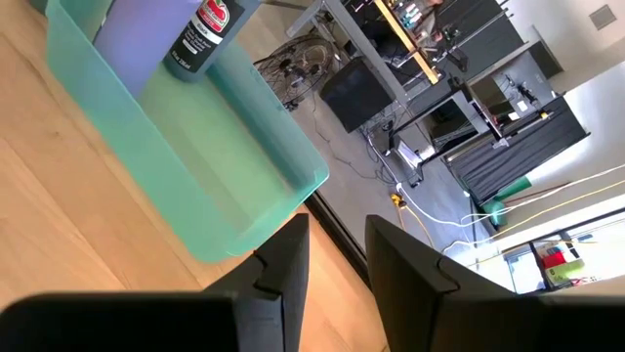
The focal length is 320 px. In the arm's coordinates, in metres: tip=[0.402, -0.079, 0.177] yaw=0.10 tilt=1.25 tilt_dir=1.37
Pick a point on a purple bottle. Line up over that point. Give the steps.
Purple bottle: at (144, 24)
Where the gripper would land: (132, 348)
Gap right in the image ≈ -0.100 m (as if seen from straight overhead; perspective puts the point's pixel right of the landing spot)
Gap up in the image ≈ 0.178 m
Image right, in the arm's axes = (cos(yaw), sin(yaw)) = (cos(0.10), sin(0.10)) = (0.995, 0.100)
Image up, in the arm's axes = (-sin(yaw), cos(yaw)) = (-0.100, 0.995)
Move = gap right × image right + gap up × image up = -0.100 × (0.995, 0.100) + 0.178 × (-0.100, 0.995) = (-0.117, 0.167) m
New position = tip + move = (0.402, -0.079) + (-0.117, 0.167) = (0.285, 0.088) m
Length of the move = √((-0.117)² + 0.167²) = 0.204 m
Lined up already (within 0.02 m)? 0.204 ≥ 0.02, so no
